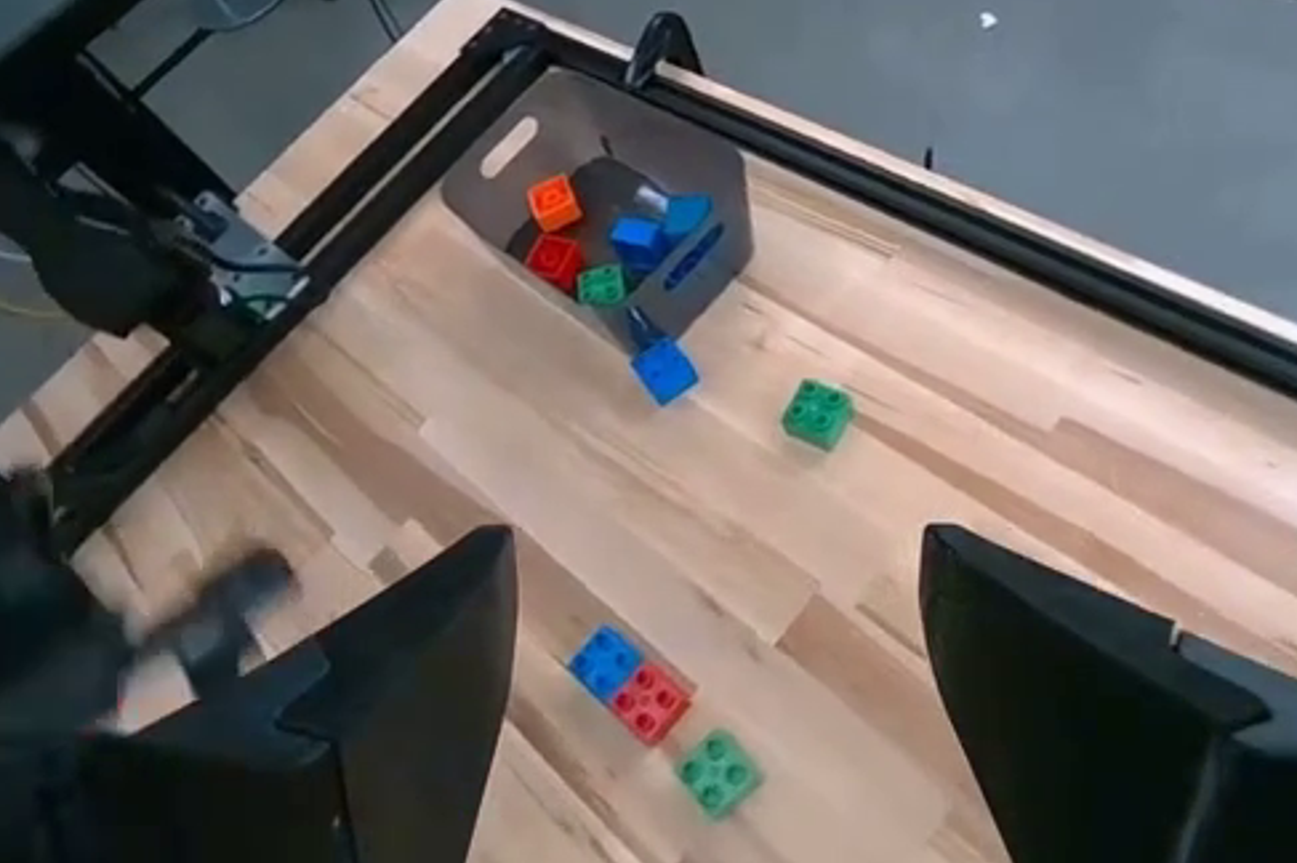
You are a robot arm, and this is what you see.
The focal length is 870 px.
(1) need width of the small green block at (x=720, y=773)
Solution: Approx. 32 mm.
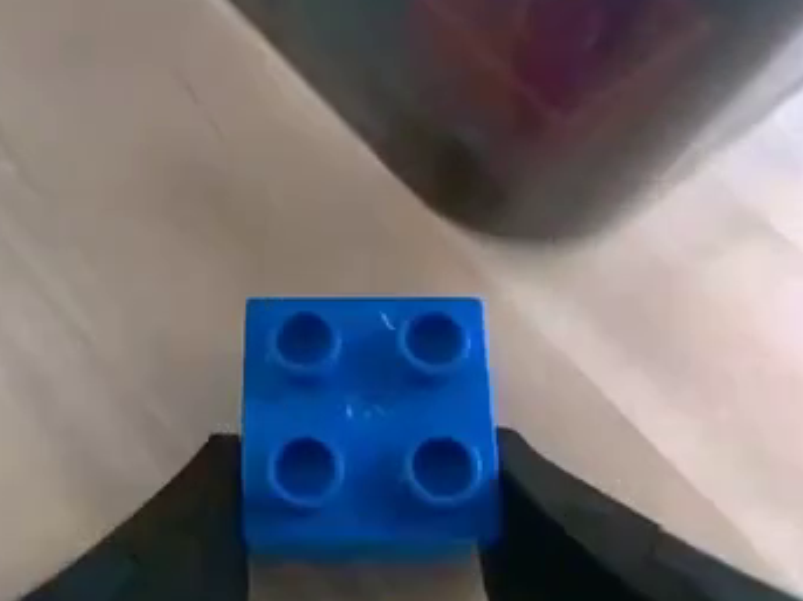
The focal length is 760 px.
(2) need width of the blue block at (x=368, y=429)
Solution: Approx. 30 mm.
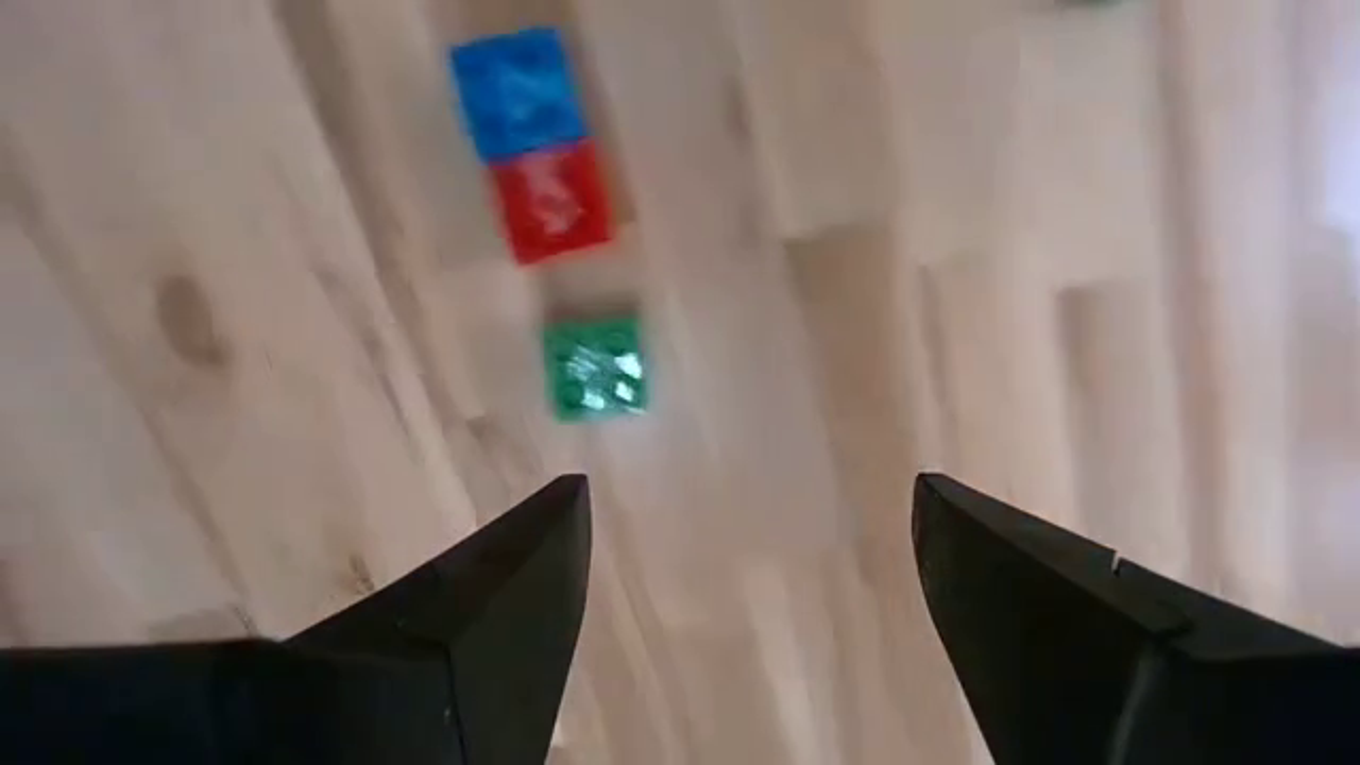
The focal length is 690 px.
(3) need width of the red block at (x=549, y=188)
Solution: Approx. 31 mm.
